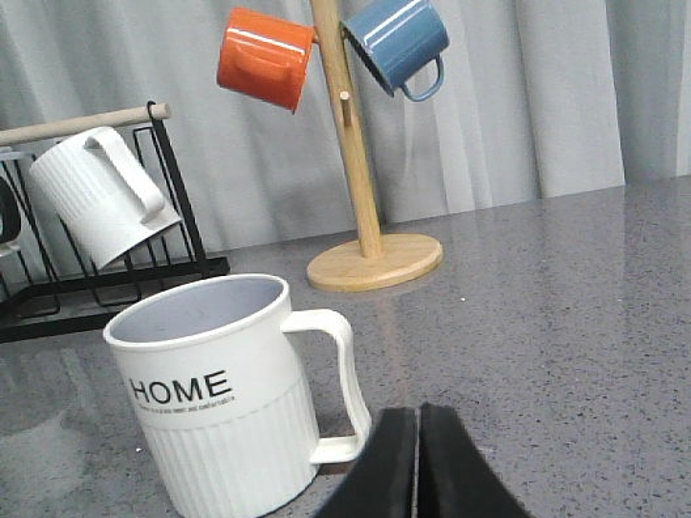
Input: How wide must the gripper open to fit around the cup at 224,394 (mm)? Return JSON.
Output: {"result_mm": 100}
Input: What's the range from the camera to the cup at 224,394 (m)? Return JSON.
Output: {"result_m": 0.274}
